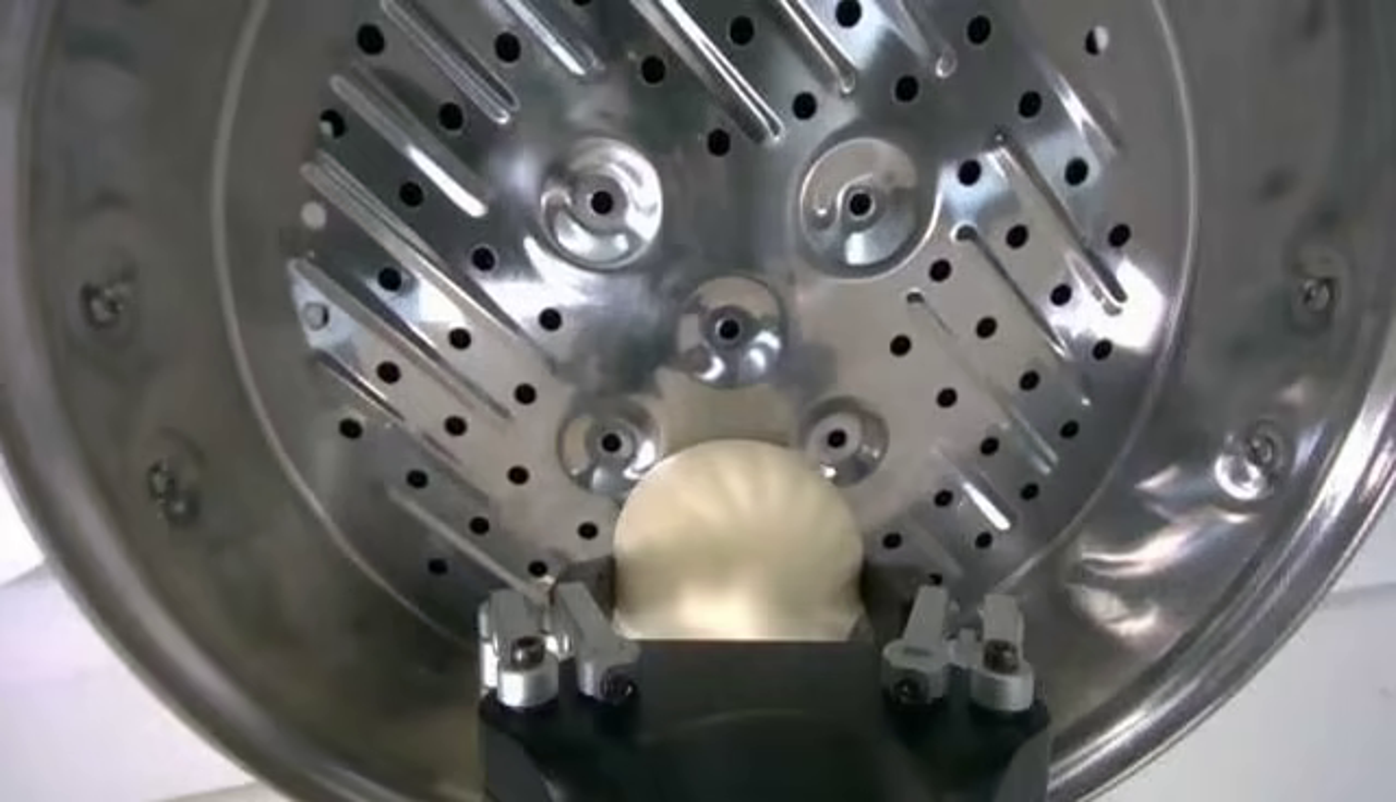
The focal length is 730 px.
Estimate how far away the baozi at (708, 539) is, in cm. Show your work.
True size ~ 8.3 cm
Opposite edges: (614, 539), (862, 539)
Size in the image = 862 - 614 = 248 px
Depth = focal length * true size / size in the image = 730 * 8.3 / 248 = 24.4 cm
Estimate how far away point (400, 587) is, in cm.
23.9
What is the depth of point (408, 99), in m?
0.185
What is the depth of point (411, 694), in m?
0.216
